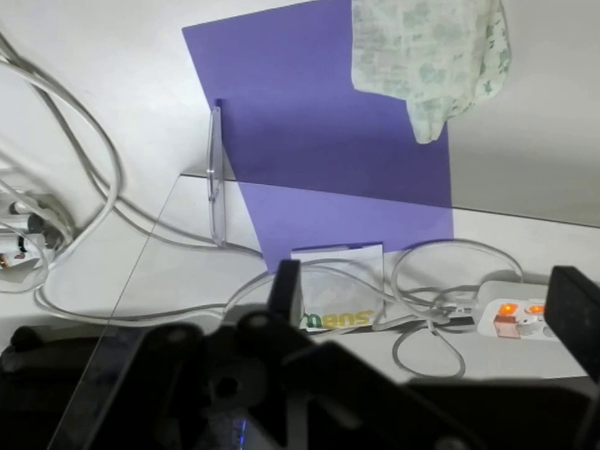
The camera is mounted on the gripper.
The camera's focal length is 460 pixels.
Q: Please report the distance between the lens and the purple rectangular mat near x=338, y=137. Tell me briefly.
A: Somewhere near 529 millimeters.
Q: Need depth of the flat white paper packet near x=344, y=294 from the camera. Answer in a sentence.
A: The camera is 658 millimeters from the flat white paper packet near x=344, y=294.
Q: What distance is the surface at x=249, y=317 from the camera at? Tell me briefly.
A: 117 millimeters, roughly.
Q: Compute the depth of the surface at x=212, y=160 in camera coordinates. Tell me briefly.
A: Its depth is about 510 millimeters.
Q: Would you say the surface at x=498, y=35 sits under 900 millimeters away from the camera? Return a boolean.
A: True
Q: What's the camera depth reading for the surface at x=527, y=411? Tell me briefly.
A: Approximately 85 millimeters.
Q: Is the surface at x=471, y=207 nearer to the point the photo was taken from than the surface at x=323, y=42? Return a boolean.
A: False
